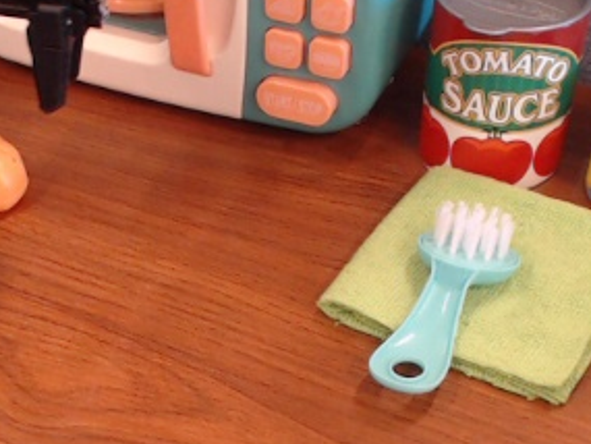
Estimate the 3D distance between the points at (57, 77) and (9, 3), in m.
0.033
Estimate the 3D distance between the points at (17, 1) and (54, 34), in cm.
2.0
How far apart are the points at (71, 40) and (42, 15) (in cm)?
1.6
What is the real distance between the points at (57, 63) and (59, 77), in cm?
0.7
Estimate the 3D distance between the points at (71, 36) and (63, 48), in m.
0.006
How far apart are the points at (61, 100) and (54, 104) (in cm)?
0.3
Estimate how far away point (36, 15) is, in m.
0.472
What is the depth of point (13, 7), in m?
0.483
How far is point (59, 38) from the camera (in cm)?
47.8
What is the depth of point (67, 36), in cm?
47.8
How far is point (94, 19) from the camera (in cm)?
48.0
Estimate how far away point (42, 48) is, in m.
0.483
